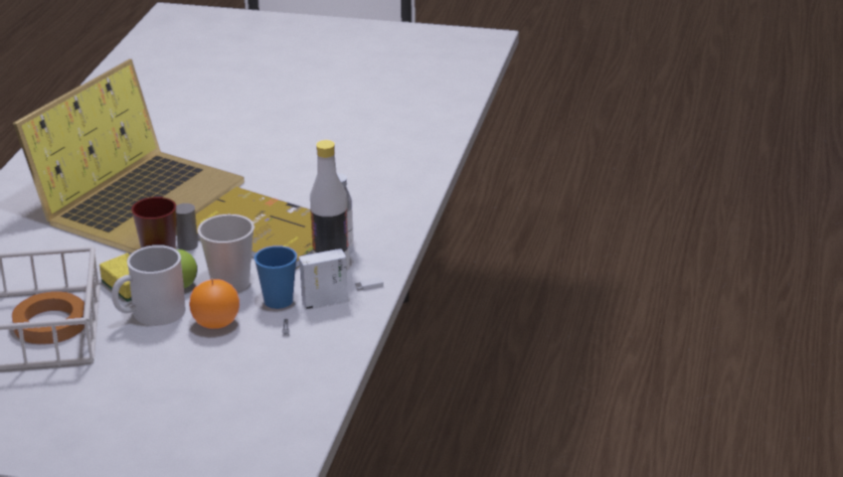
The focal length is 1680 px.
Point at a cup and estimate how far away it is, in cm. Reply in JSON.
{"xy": [276, 275], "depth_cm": 265.6}
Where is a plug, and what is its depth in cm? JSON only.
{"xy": [370, 283], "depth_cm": 274.2}
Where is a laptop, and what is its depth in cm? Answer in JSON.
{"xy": [108, 160], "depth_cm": 304.0}
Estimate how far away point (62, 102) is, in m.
2.94
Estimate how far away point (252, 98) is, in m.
3.36
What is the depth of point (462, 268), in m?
4.28
